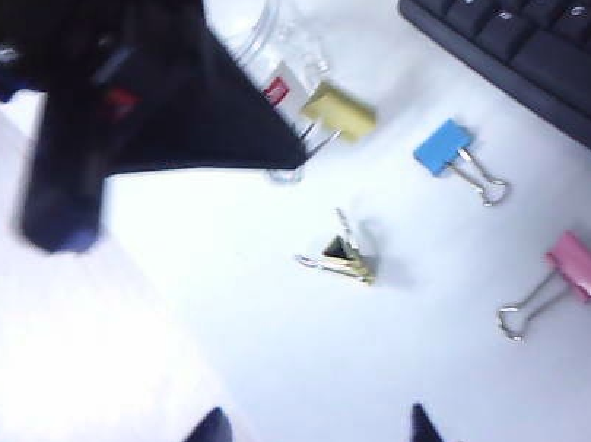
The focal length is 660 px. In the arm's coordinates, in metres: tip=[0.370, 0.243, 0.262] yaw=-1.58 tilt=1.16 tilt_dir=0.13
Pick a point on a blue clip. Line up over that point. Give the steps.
Blue clip: pixel (439, 152)
Spot straight below the gripper: below the image
Error right in the image ≈ -0.018 m
Error up in the image ≈ 0.155 m
Image right, in the arm's axes = (cos(yaw), sin(yaw)) = (cos(-1.58), sin(-1.58)) = (-0.009, -1.000)
Image up, in the arm's axes = (-sin(yaw), cos(yaw)) = (1.000, -0.009)
Move = error right × image right + error up × image up = -0.018 × (-0.009, -1.000) + 0.155 × (1.000, -0.009) = (0.155, 0.017) m
Target = tip + move = (0.370, 0.243) + (0.155, 0.017) = (0.525, 0.260) m
Length of the move = √(0.155² + 0.017²) = 0.156 m
Already lined up (within 0.02 m)? 0.156 ≥ 0.02, so no
